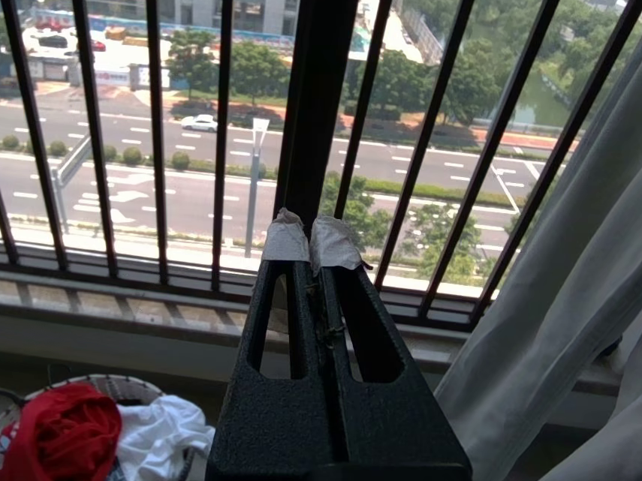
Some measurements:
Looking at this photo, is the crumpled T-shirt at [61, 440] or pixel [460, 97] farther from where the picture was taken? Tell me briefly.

The farther one is pixel [460, 97].

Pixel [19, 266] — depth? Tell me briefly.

Roughly 45.4 inches.

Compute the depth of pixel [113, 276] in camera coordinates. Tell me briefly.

Looks like 45.9 inches.

